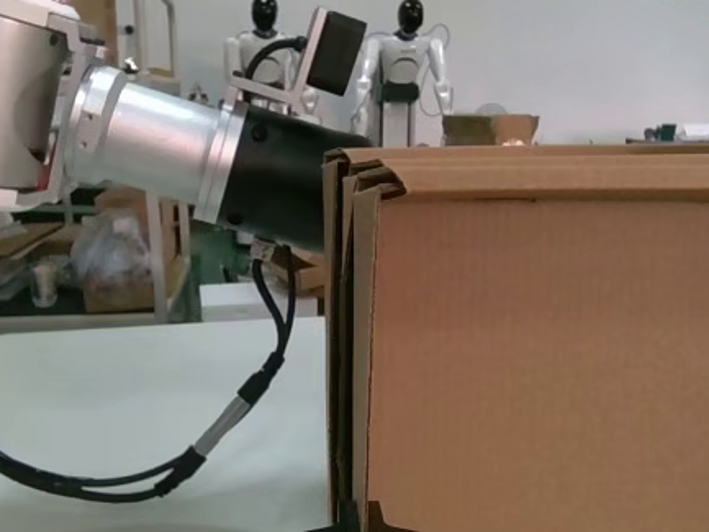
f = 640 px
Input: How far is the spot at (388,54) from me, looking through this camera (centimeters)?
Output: around 366.4 centimeters
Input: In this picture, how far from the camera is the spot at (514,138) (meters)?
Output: around 2.649 meters
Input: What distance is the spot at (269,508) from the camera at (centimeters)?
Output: around 42.9 centimeters
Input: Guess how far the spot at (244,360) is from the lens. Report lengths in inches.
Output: around 26.5 inches
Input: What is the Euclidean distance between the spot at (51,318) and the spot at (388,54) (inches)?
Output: around 101.0 inches
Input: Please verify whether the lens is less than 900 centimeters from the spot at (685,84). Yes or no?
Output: yes
